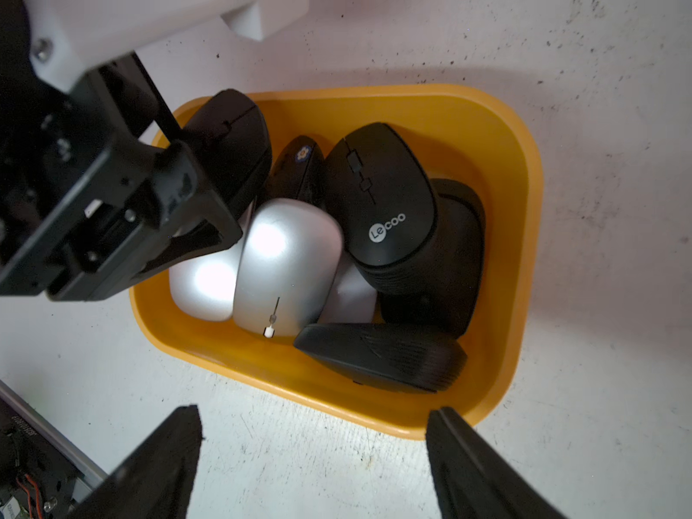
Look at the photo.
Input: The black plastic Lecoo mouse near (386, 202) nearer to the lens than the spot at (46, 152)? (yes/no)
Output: no
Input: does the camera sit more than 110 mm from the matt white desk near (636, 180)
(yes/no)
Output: yes
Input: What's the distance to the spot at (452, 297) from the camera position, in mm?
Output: 178 mm
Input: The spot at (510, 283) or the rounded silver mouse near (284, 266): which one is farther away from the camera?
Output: the rounded silver mouse near (284, 266)
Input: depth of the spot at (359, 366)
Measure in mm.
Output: 157 mm
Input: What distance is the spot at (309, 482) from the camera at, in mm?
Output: 226 mm
